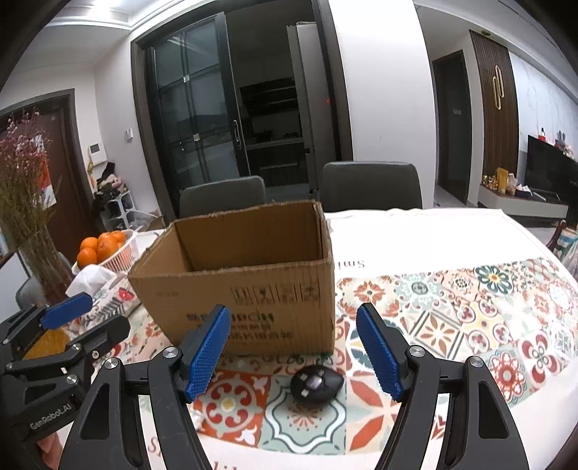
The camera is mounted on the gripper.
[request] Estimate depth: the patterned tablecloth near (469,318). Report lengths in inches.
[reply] That's 10 inches.
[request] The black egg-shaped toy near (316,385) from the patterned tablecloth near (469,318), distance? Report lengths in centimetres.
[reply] Around 26 centimetres, point to point.
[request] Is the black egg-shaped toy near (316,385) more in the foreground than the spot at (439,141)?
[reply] Yes.
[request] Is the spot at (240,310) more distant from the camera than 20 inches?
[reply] No.
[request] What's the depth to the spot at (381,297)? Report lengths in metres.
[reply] Approximately 0.34 metres.
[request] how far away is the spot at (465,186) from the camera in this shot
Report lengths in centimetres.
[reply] Approximately 221 centimetres.
